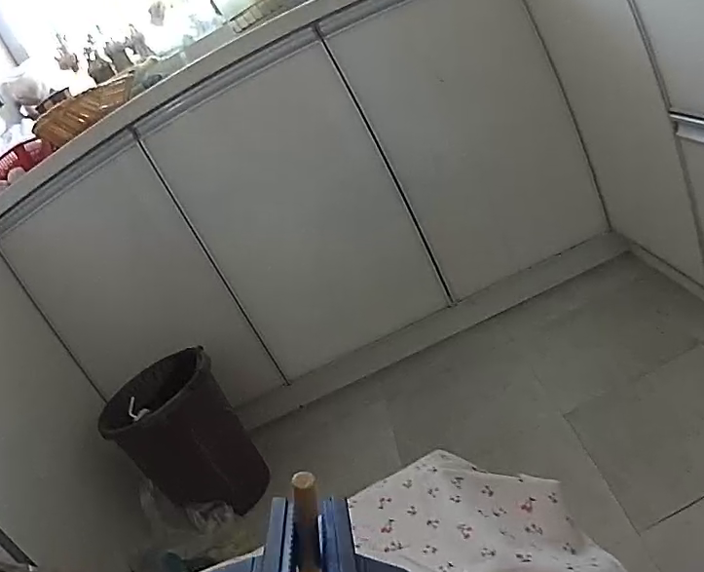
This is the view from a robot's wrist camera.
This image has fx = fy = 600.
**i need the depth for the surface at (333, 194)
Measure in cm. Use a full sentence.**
Seen from the camera, the surface at (333, 194) lies at a depth of 118.6 cm.

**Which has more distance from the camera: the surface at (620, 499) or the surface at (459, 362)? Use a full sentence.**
Of the two, the surface at (459, 362) and the surface at (620, 499), the farther is the surface at (459, 362).

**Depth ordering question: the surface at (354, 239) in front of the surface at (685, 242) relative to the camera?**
No

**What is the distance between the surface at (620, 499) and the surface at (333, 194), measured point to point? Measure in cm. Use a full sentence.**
A string stretched from the surface at (620, 499) to the surface at (333, 194) would measure 76.7 cm.

